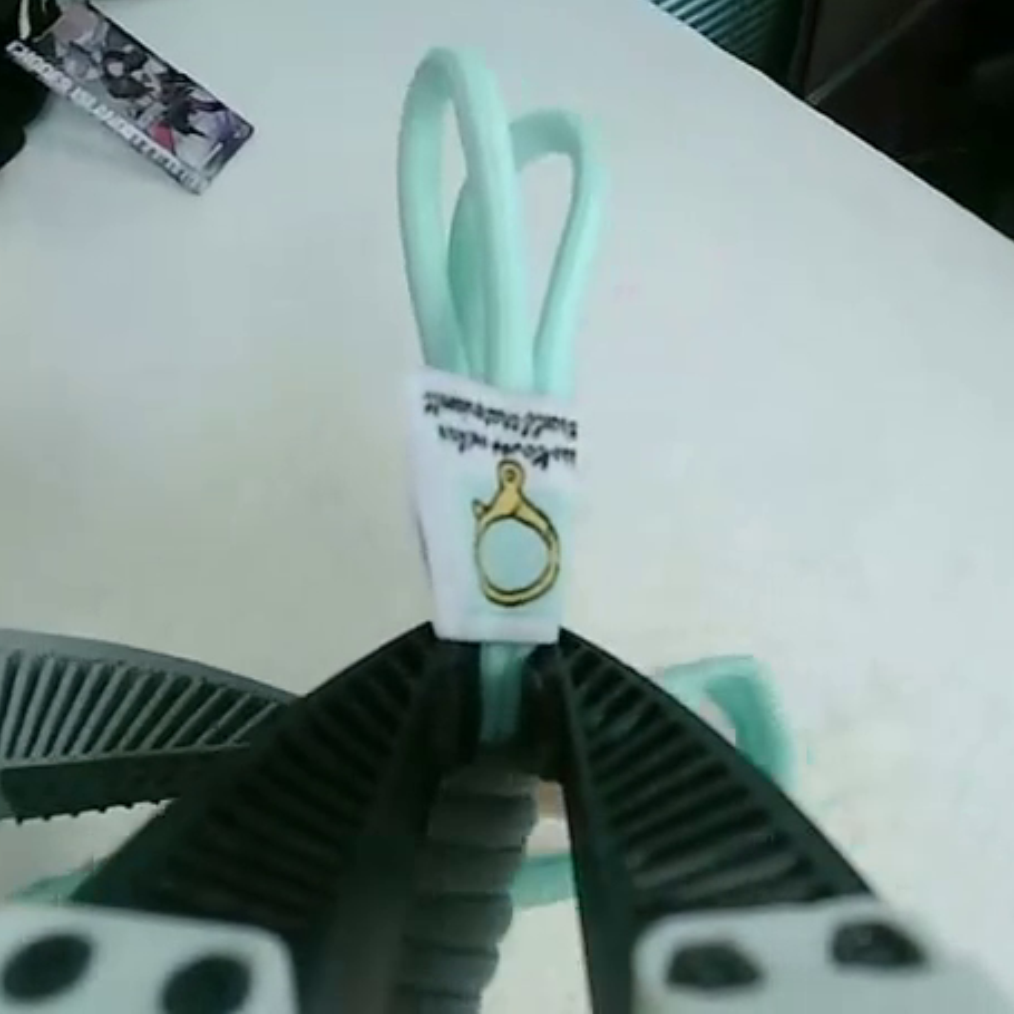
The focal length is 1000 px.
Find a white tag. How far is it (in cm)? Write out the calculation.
Location: (493, 455)
Opposite edges: (486, 641), (494, 391)
Size in the image = √((494 − 486)² + (641 − 391)²) = 250 px
True size ≈ 3.2 cm
Depth = focal length × true size ÷ size in the image = 1000 × 3.2 ÷ 250 = 12.8 cm
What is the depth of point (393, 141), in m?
0.485
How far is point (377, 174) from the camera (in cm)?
47.6
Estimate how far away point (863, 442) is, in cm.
42.6
